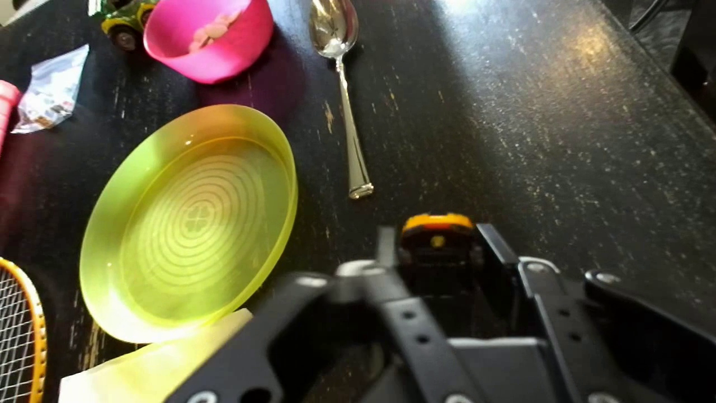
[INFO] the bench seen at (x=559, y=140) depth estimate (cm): 24
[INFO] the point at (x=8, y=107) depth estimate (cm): 48
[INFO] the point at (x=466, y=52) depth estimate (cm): 30
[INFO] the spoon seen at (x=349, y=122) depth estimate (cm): 30
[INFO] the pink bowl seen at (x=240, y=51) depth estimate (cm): 35
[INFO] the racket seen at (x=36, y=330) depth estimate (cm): 31
